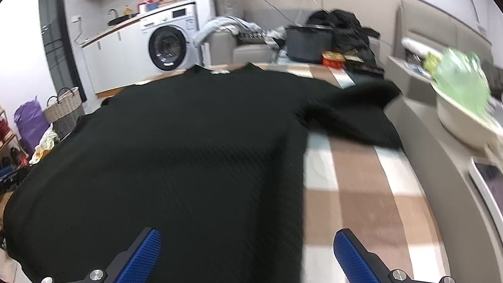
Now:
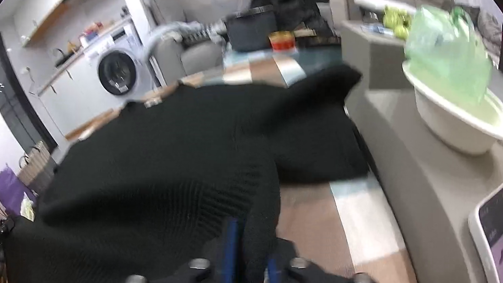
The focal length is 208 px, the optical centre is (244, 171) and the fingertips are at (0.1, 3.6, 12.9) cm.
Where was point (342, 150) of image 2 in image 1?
[383, 131]
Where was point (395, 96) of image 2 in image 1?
[423, 107]
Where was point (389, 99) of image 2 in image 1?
[420, 108]
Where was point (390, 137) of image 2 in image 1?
[418, 127]
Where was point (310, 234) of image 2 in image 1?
[361, 169]
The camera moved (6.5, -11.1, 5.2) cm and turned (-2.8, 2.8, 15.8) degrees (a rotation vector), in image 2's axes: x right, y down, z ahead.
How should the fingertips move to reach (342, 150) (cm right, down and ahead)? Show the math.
Same point in image 1: (383, 131)
Lens distortion: too large to triangulate
Depth ≈ 23.2 cm
Right of the camera ≈ 11.8 cm
Down from the camera ≈ -2.5 cm
From the fingertips = (right, down, depth) - fingertips = (11.8, -2.5, 23.2) - (0.1, 3.6, 12.9) = (11.7, -6.1, 10.3) cm
Between the fingers? no
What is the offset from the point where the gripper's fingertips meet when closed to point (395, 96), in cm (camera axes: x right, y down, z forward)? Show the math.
Same point in image 1: (423, 107)
Lens distortion: too large to triangulate
Depth ≈ 21.6 cm
Right of the camera ≈ 20.6 cm
Down from the camera ≈ -10.2 cm
From the fingertips = (right, down, depth) - fingertips = (20.6, -10.2, 21.6) - (0.1, 3.6, 12.9) = (20.5, -13.8, 8.7) cm
Between the fingers? no
